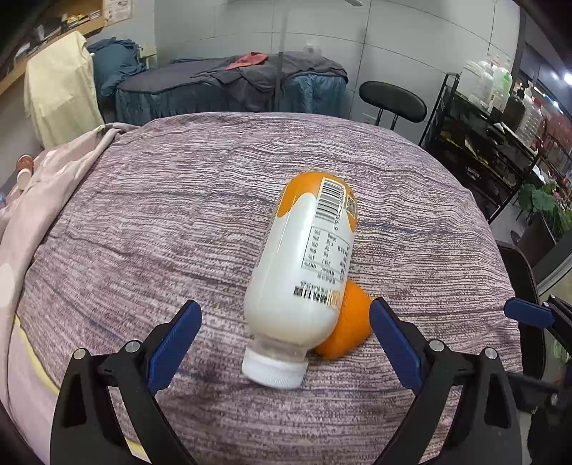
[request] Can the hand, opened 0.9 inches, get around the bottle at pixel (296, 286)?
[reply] No.
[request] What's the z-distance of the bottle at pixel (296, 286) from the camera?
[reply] 4.4 inches.
